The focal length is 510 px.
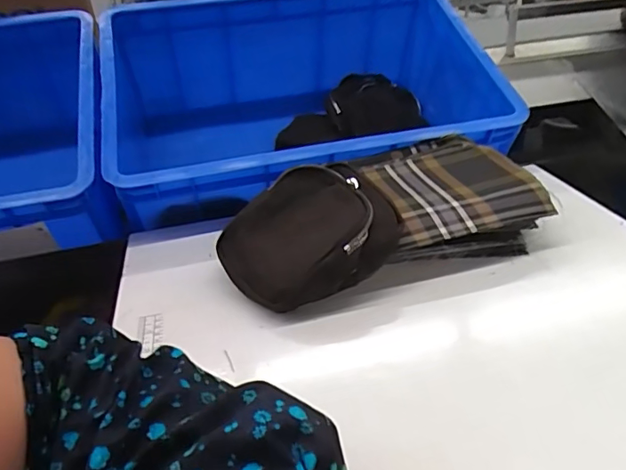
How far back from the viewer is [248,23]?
791mm

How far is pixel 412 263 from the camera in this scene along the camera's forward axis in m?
0.513

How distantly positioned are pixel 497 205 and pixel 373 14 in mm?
506

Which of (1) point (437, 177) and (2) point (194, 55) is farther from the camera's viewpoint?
(2) point (194, 55)

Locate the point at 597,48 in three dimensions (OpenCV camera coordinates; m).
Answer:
(0.614, -0.402, 1.107)

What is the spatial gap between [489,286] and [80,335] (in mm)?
348

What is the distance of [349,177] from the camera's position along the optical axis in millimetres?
508

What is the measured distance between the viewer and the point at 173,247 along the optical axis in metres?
0.579

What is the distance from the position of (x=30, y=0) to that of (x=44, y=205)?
0.541 meters

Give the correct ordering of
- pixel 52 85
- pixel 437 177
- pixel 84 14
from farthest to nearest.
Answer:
pixel 52 85 → pixel 84 14 → pixel 437 177

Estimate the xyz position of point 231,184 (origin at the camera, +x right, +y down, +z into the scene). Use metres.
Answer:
(-0.097, -0.060, 0.610)

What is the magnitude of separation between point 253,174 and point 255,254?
6.11 inches

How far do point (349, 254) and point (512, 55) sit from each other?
811mm

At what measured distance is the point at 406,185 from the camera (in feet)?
1.839

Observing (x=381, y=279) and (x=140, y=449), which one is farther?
(x=381, y=279)

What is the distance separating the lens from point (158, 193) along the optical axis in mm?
582

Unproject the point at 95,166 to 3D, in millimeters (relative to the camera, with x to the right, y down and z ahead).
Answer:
(-243, -76, 568)

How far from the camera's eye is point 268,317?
1.496 feet

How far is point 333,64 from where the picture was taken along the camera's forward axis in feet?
3.025

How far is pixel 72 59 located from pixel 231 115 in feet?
0.948

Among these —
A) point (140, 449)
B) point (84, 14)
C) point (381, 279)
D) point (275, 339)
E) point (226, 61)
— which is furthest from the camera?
point (226, 61)

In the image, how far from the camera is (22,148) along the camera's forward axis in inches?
33.22

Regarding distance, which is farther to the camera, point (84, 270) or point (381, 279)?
point (84, 270)
